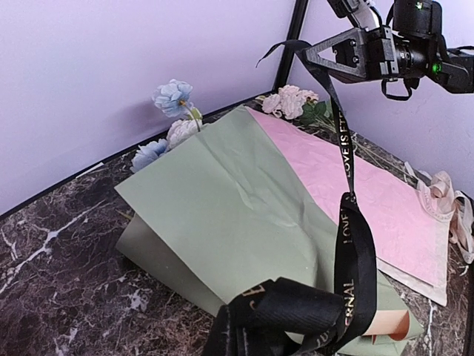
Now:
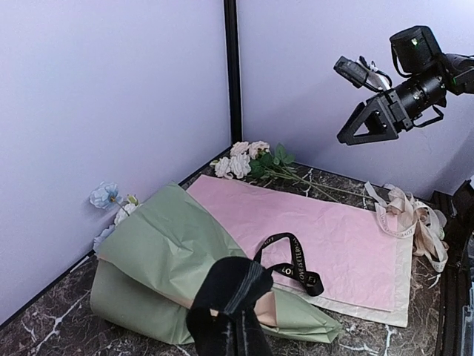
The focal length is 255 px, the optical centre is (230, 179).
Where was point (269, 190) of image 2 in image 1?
[319, 138]
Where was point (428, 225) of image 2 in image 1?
[461, 217]
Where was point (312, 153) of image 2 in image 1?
[356, 119]
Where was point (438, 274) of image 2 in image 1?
[467, 265]
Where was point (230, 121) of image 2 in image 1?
[279, 64]
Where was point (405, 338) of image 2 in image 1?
[443, 317]
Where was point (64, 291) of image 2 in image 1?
[67, 198]
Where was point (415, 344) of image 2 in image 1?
[450, 325]
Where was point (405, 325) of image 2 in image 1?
[444, 303]
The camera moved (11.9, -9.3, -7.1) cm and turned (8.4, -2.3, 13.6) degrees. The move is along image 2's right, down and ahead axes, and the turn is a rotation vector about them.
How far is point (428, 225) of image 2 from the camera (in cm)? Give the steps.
In image 1: (461, 217)
Lens distortion: too large to triangulate
Depth ≈ 45.8 cm
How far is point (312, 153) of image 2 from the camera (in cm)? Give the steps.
In image 1: (356, 119)
Lens distortion: too large to triangulate
Depth ≈ 83.2 cm
